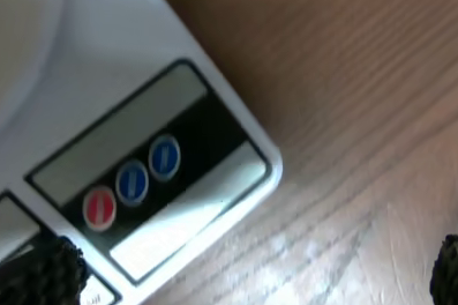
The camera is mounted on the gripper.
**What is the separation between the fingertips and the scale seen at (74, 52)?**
9.0 centimetres.

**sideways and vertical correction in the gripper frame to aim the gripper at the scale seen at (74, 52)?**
6.1 centimetres to the left, 4.2 centimetres up.

